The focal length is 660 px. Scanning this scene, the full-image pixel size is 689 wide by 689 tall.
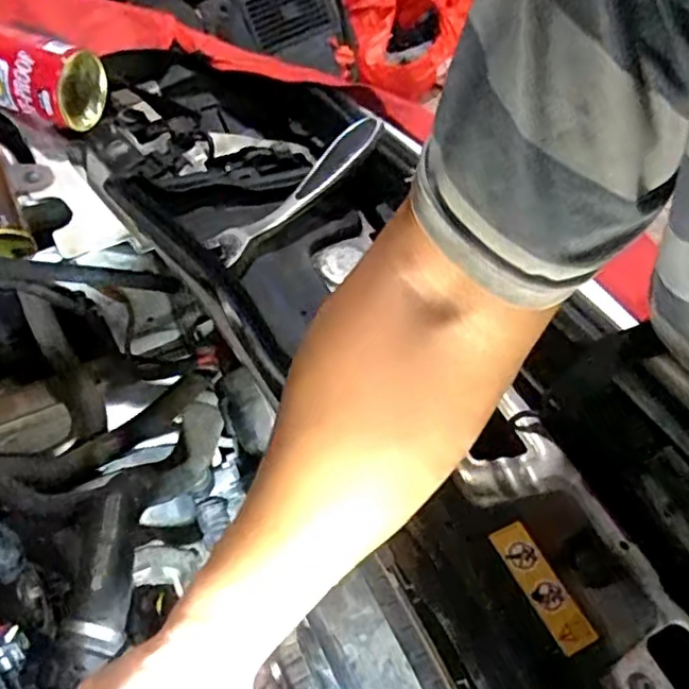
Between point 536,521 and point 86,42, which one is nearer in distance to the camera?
point 536,521

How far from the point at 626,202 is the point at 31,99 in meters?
0.506

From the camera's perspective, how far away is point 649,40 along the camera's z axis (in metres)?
0.203

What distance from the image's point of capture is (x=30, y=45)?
0.561 metres

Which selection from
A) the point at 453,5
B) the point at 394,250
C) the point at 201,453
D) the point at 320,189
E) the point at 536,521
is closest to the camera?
the point at 394,250

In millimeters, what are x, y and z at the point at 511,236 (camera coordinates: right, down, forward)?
(62, -40, 250)

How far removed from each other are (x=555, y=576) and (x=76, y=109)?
53.5cm

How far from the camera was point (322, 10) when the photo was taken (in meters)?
1.876

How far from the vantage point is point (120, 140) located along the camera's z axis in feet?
1.972

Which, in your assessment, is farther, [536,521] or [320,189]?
[320,189]

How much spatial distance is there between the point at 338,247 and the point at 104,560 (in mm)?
320

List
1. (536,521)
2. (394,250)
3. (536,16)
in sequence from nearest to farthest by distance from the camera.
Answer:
(536,16) → (394,250) → (536,521)

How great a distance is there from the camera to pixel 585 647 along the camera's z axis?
37.5 cm

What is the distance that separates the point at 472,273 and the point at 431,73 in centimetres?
191.2

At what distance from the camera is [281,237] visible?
0.556m

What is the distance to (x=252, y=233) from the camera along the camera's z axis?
50.6cm

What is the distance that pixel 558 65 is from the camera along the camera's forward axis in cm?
21.4

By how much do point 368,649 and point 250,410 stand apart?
0.215 meters

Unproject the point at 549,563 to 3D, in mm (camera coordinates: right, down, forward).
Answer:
(129, 139, 411)

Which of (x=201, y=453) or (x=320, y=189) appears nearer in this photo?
(x=320, y=189)

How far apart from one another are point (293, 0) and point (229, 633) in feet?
6.094

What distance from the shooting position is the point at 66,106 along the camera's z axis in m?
0.574

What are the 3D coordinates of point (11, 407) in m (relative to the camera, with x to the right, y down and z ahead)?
(-0.378, 0.072, 0.727)
